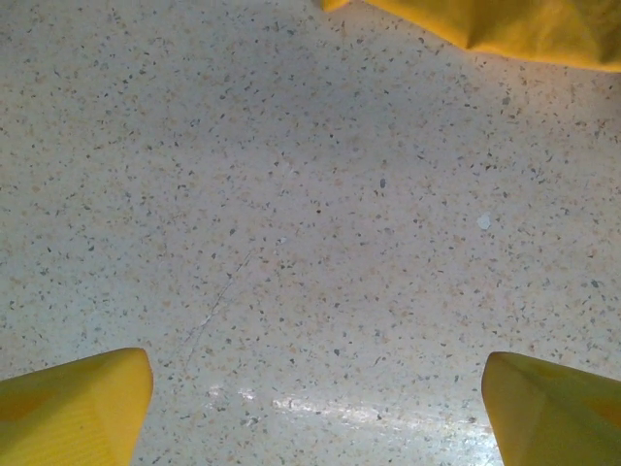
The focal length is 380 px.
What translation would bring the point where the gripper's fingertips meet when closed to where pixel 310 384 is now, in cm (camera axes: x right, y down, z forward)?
(-0.1, 5.9, 13.7)

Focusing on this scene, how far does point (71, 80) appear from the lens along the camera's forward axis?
0.769ft

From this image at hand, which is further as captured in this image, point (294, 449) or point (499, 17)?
point (294, 449)

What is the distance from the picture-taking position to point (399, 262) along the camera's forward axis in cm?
22.4

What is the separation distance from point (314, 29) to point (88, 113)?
0.489 feet

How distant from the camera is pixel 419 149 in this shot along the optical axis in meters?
0.221

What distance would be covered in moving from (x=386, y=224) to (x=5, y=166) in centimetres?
24.4

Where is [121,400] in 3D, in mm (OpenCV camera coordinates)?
(-41, 37, 82)

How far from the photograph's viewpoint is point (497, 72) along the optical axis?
0.711ft

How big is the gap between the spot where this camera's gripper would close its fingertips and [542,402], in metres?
0.048

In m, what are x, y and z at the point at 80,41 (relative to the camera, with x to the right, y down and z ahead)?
(-0.144, -0.119, 0.233)

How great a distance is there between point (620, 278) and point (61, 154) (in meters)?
0.345

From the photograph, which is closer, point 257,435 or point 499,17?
point 499,17

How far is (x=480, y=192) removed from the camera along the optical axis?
220 mm

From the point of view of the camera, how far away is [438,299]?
0.733 feet

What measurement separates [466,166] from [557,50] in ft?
0.260

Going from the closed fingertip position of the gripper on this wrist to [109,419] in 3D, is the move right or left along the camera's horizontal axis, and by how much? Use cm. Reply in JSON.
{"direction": "left", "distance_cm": 4.3}

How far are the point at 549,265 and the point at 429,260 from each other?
0.228ft

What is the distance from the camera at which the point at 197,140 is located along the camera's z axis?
0.755 feet

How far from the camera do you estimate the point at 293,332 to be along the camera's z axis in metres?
0.230

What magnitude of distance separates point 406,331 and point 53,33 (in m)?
0.285

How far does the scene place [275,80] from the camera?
226mm

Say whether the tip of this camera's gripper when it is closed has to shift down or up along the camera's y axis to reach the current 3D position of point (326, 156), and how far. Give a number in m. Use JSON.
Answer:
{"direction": "up", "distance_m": 0.079}

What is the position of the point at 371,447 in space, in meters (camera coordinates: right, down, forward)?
(0.037, 0.131, 0.229)
